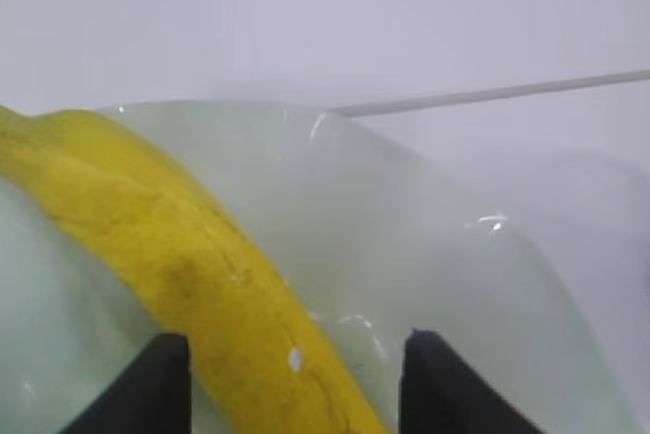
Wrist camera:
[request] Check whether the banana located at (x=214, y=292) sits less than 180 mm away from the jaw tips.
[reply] Yes
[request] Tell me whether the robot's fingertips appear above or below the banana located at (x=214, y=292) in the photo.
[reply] Below
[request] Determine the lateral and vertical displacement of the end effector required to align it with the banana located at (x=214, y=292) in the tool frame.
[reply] Left by 23 mm, down by 22 mm
